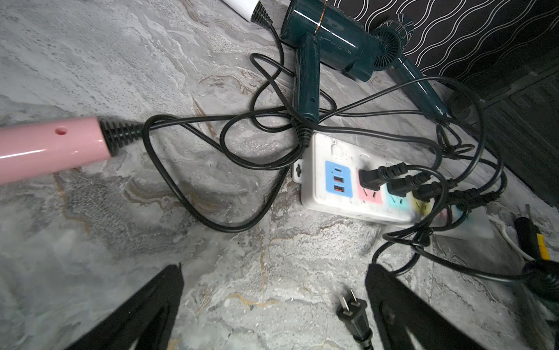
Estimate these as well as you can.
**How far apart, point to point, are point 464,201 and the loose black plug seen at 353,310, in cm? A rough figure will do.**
20

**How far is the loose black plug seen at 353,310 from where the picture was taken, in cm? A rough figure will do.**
18

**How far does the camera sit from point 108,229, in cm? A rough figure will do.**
15

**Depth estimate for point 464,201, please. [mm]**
251

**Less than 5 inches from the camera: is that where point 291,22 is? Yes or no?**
No.

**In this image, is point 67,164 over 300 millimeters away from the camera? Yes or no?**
No.

